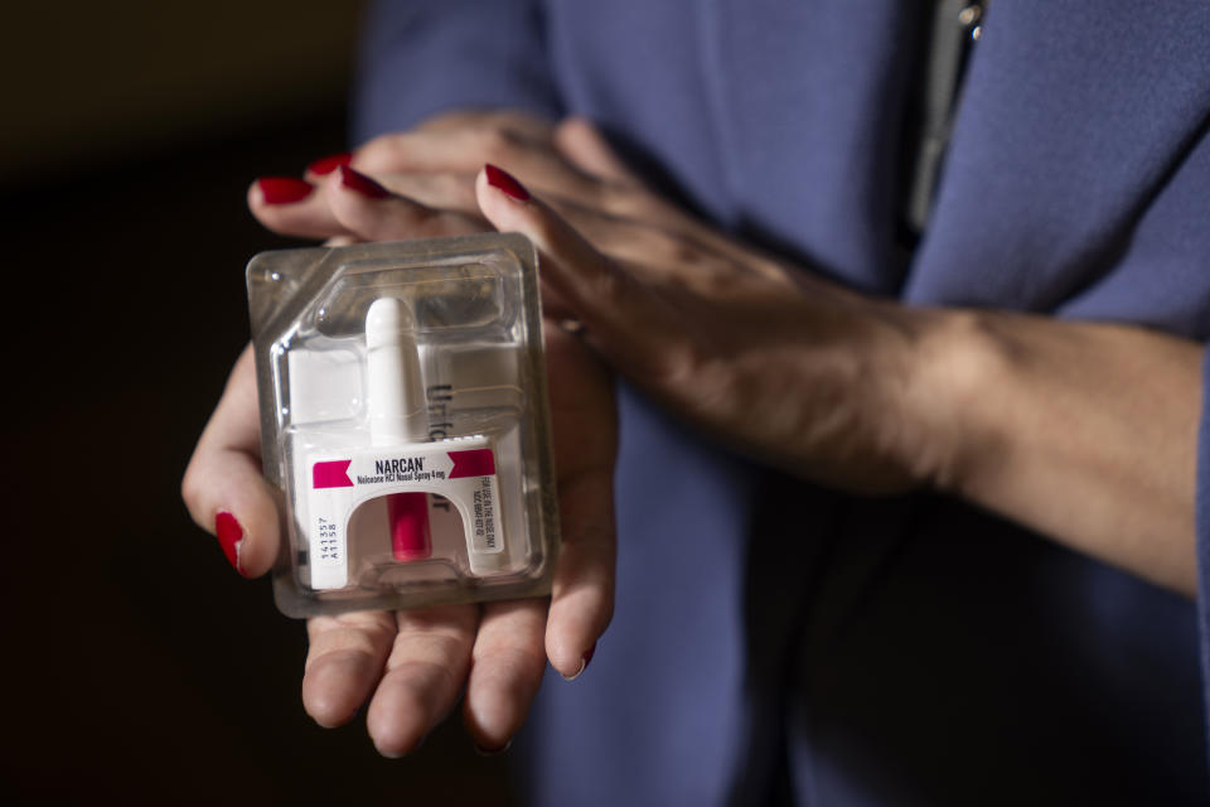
Distance of the clear plastic packaging from the lens? Give it in cm. Return JSON. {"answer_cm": 28.5}
Compared with pixel (1083, 686), is the white nasal spray applicator farther from the camera? Return JSON. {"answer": false}
How far is pixel (842, 134) from where the picture was taken? Give it in cm. Return JSON. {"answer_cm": 35.2}
How far into the scene is pixel (720, 402), counting from the camera? Give it in cm. Return JSON. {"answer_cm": 33.2}
I'd like the distance from the camera to pixel (785, 332). Give it in cm. Return JSON. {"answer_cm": 34.0}
Any idea how far the clear plastic packaging seen at (403, 420) is from the white nasal spray applicator seen at (398, 414)? Give it in cm. Return JSON. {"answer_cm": 0.2}
